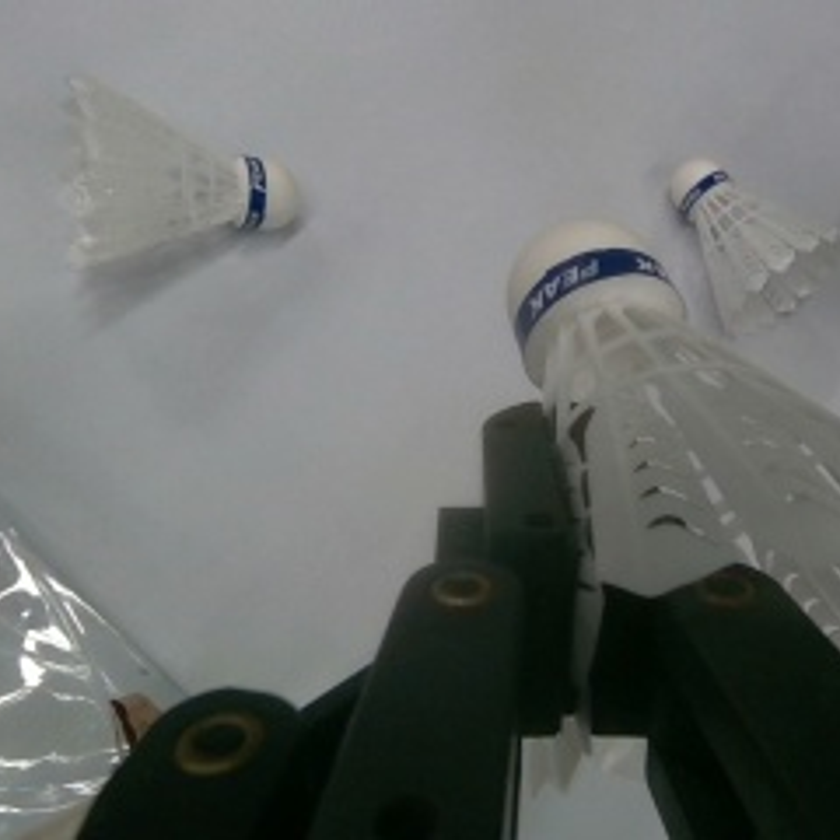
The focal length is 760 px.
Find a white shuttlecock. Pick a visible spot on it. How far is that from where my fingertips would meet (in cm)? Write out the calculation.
Where the fingertips would meet: at (541, 471), depth ≈ 11.4 cm
White shuttlecock: at (159, 190), depth ≈ 24.6 cm
Ahead = object depth − fingertip depth = 24.6 − 11.4 = 13.2 cm
Right of the fingertips ≈ -11.3 cm
Down from the fingertips ≈ -8.2 cm
Straight-line distance = √(ahead² + right² + down²) = √(13.2² + (-11.3)² + (-8.2)²) = 19.2 cm
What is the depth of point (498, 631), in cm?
6.9
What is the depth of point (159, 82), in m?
0.298
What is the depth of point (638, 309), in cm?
11.5
